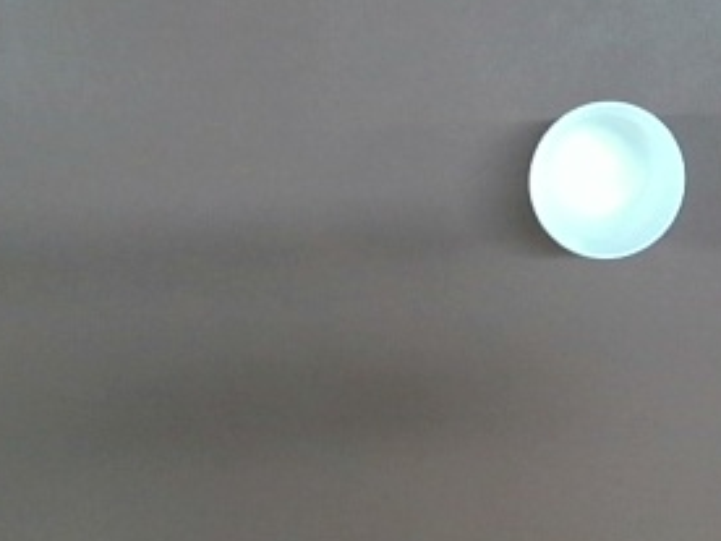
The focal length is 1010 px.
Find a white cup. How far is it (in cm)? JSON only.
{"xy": [607, 171], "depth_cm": 56.4}
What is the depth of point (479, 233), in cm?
58.4
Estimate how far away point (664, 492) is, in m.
0.60
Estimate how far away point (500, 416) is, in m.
0.60
